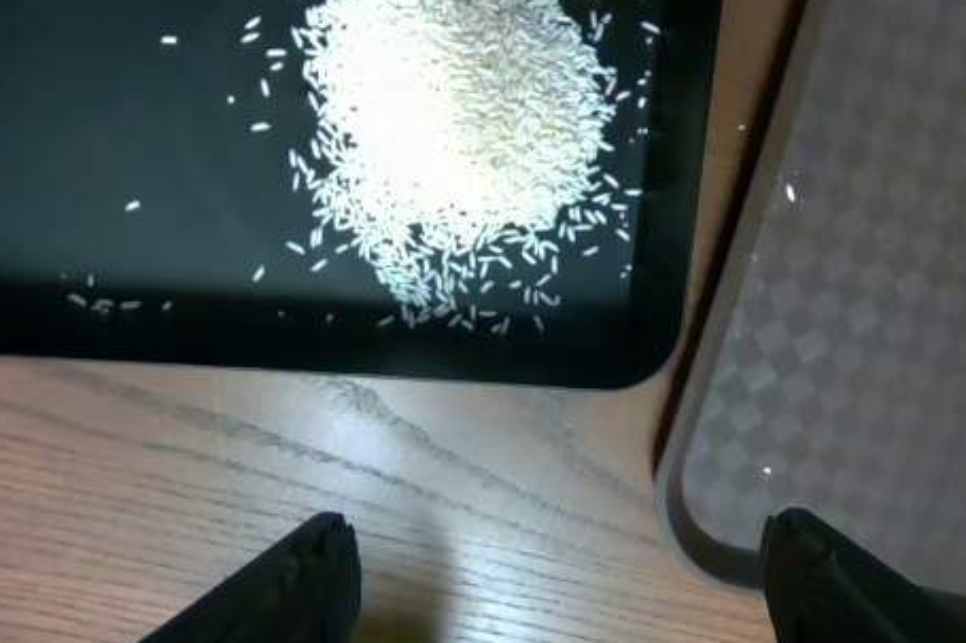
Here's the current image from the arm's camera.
[request] sideways + vertical offset from gripper axis to the black tray at (52, 119)
Report lengths in centimetres. Count left and up as positive.
[reply] (17.5, 2.5)
[request] how far do the fingers have to go forward to get to the black tray at (52, 119)
Report lengths in centimetres.
[reply] 17.1
